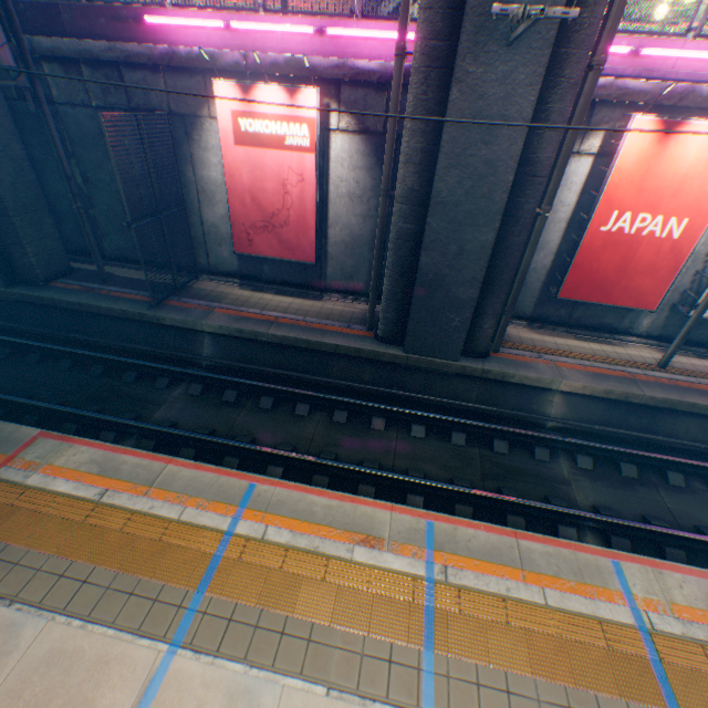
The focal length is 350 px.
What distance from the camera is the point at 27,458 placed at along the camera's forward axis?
6.22m

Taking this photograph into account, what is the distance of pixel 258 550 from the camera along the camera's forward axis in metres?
5.21

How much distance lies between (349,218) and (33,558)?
9.93 metres

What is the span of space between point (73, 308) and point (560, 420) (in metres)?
14.6

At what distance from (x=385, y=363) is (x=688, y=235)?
8.08 m

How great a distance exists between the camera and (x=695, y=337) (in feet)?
35.1

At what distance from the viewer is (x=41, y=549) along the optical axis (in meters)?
5.02

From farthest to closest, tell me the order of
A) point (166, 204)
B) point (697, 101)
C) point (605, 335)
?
point (605, 335) → point (166, 204) → point (697, 101)

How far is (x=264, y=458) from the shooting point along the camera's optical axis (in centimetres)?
786

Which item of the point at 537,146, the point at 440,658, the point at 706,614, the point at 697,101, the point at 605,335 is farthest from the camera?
the point at 605,335

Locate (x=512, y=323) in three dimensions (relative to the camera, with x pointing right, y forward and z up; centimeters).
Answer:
(510, 1137, 98)

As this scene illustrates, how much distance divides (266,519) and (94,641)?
2.34 meters

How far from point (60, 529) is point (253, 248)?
832 centimetres

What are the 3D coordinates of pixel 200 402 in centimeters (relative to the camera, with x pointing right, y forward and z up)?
(-404, 934, -127)

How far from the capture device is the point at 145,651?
13.7 ft

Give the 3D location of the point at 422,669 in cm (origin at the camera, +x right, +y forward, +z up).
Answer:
(81, 424, -378)

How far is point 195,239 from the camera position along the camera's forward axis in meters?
11.9

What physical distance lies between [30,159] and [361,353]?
1247cm

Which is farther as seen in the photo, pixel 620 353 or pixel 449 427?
pixel 620 353

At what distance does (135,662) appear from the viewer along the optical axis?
4.09 metres

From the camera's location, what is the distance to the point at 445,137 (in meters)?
6.78

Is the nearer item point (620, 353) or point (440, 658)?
point (440, 658)

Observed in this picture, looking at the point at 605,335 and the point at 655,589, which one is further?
the point at 605,335
